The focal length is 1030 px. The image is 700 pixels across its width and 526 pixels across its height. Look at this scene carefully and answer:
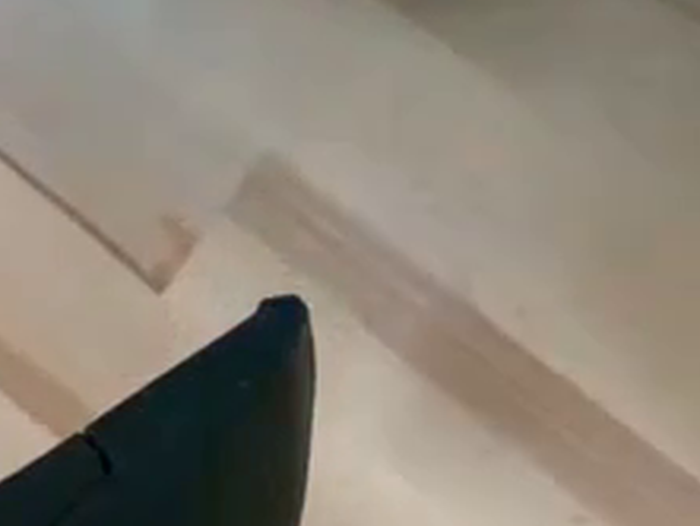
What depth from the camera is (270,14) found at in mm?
247

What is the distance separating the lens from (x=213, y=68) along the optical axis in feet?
0.822

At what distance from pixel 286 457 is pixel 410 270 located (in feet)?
0.479

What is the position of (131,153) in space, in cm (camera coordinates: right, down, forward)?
(-5.2, -2.7, 25.6)

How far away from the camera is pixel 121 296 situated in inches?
10.12

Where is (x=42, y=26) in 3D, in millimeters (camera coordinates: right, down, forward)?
(-76, -59, 263)

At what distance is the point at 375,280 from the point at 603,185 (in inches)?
2.21

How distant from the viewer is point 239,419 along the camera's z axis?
3.17 inches

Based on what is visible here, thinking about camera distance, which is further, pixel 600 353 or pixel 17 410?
pixel 17 410

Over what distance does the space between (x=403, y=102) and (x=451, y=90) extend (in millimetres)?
11

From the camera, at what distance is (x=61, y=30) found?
0.262 metres

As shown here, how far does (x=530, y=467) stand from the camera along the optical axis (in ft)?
0.756

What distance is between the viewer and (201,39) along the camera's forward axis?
0.252m

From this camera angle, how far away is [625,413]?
0.225 meters

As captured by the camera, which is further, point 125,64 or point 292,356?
point 125,64

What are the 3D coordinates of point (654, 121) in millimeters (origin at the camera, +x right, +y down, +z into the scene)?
(68, -31, 223)

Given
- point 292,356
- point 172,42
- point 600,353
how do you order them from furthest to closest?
point 172,42
point 600,353
point 292,356

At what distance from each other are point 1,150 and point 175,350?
68 millimetres

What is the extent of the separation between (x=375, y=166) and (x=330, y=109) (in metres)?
0.017

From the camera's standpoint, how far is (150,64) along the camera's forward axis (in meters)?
0.255

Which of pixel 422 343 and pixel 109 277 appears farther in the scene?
pixel 109 277

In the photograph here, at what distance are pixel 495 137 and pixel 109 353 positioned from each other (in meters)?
0.106

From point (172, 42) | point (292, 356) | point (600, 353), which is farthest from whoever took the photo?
point (172, 42)
